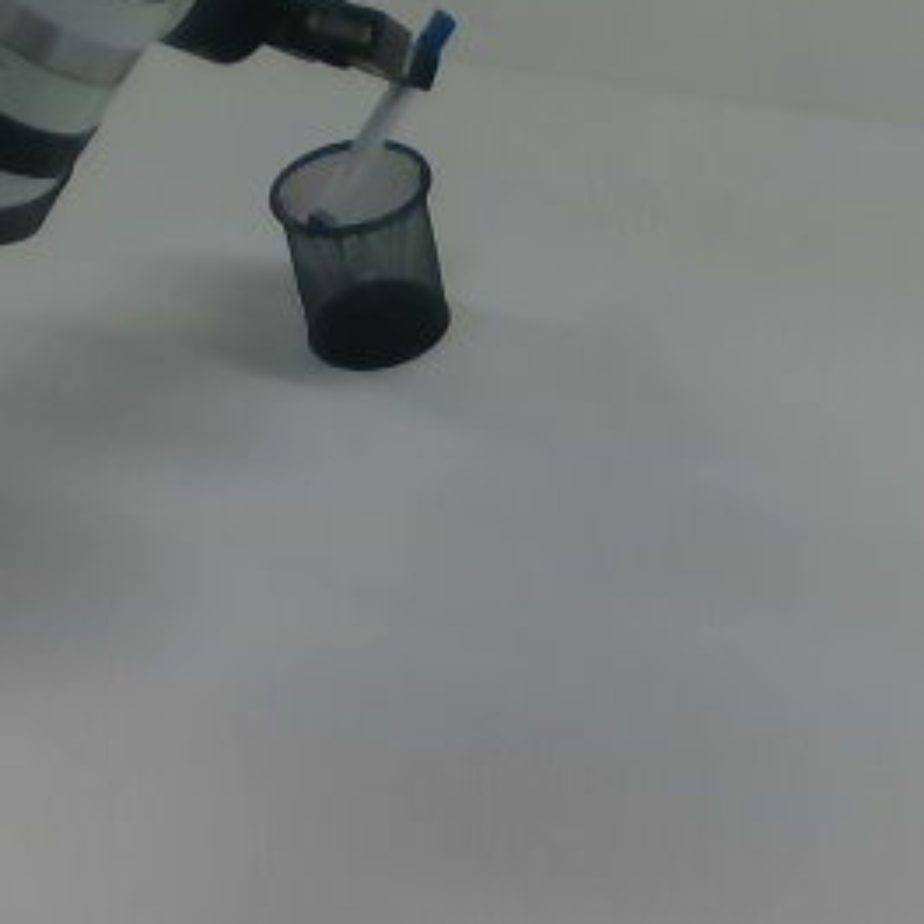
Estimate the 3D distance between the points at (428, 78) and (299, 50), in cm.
9.0
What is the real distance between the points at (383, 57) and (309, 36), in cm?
4.1
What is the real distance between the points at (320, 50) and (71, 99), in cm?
22.2
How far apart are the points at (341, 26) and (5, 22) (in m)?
0.230
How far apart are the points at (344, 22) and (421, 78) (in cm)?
9.3
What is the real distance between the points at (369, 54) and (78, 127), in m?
0.194
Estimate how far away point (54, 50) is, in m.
0.896
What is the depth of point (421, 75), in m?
1.161
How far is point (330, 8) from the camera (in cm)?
108.6
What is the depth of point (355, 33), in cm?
107.9
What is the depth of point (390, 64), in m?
1.113
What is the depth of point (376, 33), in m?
1.082
